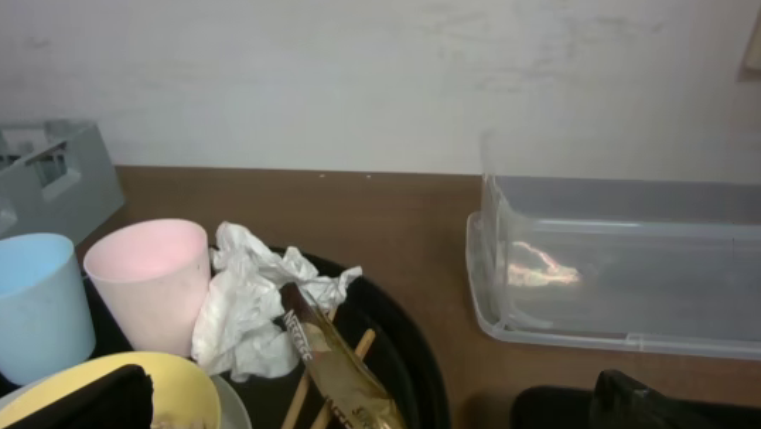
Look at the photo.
### In gripper-forward terms, how far away is the pink cup from the tips?
A: 34 centimetres
B: 22 centimetres
B

### How much approach distance remains between the fingertips and the gold-brown wrapper?
A: 13 centimetres
B: 53 centimetres
C: 6 centimetres
D: 26 centimetres
A

### Tell me how far the end effector's fingertips are from the white napkin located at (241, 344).
A: 24 centimetres
B: 6 centimetres
C: 9 centimetres
D: 15 centimetres
A

### Do we move right or left to line up with the pink cup?
A: left
B: right
A

### To center the gold-brown wrapper on the gripper's axis, what sideways and vertical motion is required?
A: left by 0 centimetres, up by 13 centimetres
B: left by 0 centimetres, down by 13 centimetres
B

